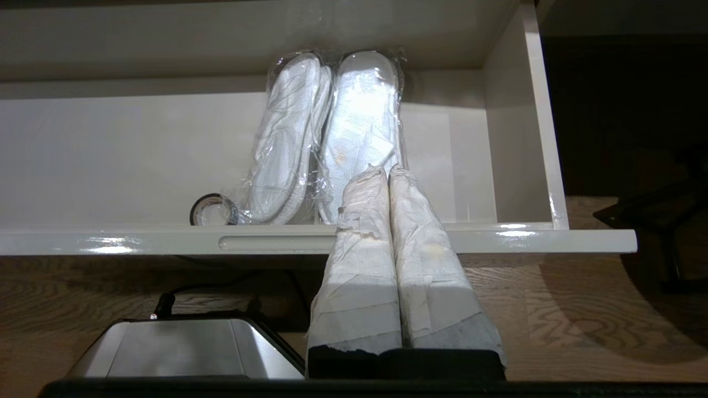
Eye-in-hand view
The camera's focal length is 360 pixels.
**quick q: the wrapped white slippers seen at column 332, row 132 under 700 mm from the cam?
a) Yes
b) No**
a) Yes

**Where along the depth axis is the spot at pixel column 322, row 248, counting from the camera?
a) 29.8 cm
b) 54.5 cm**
a) 29.8 cm

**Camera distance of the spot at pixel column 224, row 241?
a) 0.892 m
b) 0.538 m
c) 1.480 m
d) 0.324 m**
d) 0.324 m

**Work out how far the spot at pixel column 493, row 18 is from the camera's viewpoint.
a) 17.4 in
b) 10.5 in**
a) 17.4 in

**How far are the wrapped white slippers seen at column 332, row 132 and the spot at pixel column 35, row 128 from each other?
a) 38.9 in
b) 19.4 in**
b) 19.4 in

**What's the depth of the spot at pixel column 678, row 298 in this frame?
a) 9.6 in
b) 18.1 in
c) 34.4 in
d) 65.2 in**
c) 34.4 in

